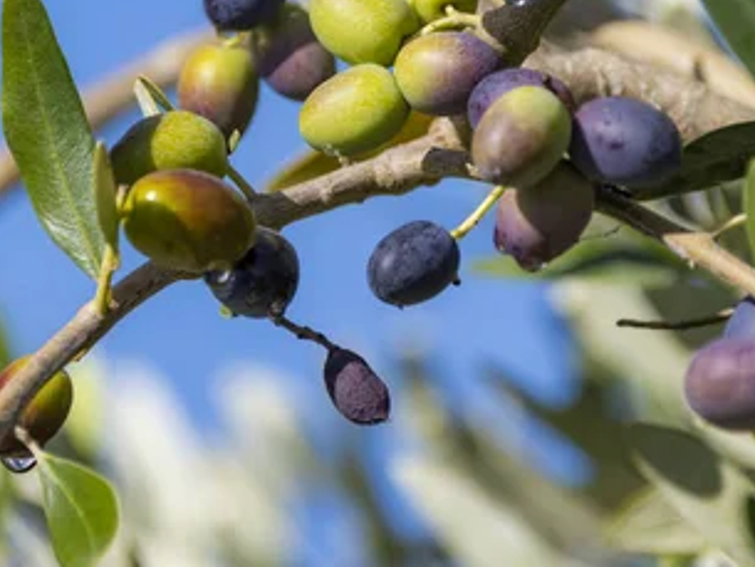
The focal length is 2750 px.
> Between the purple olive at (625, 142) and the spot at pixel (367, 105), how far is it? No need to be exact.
Approximately 48 mm.
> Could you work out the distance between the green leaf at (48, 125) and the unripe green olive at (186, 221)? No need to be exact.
The distance is about 44 mm.
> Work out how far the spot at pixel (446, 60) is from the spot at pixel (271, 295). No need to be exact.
Best guess: 49 mm.
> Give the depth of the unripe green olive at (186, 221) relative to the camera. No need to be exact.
422 mm, roughly.
